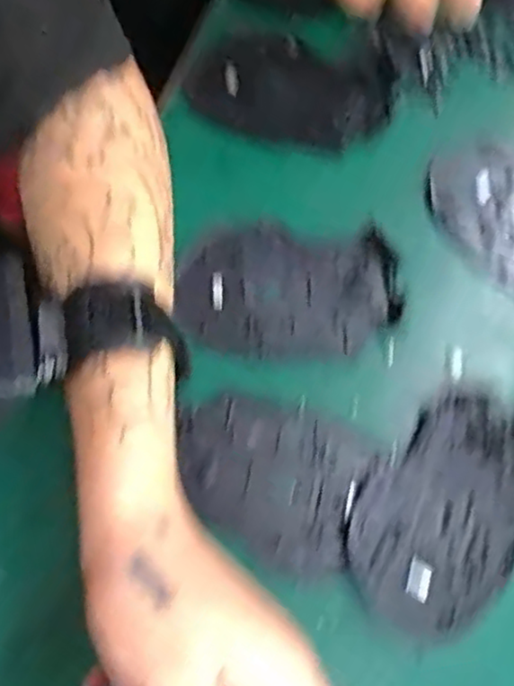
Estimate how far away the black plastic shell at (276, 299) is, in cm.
35.9
